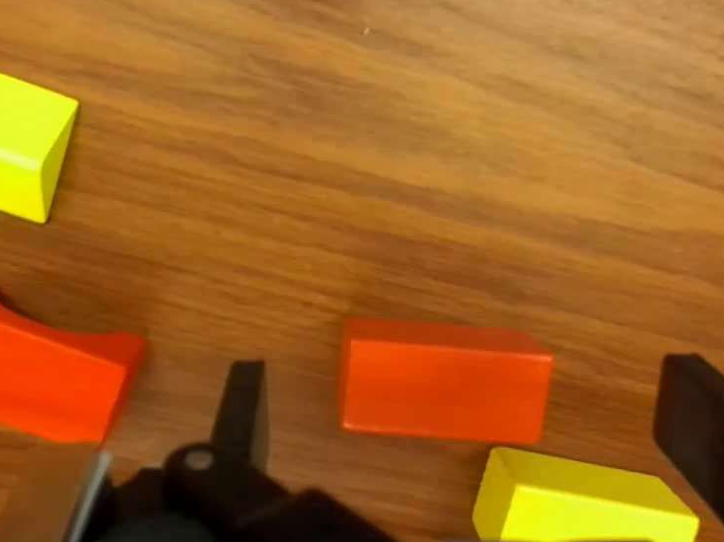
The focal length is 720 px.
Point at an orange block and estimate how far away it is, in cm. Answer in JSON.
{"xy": [445, 387], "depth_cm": 21.3}
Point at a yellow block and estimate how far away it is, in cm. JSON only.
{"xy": [590, 510], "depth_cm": 22.1}
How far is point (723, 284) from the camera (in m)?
0.240
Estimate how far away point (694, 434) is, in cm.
14.7
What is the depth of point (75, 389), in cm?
20.7
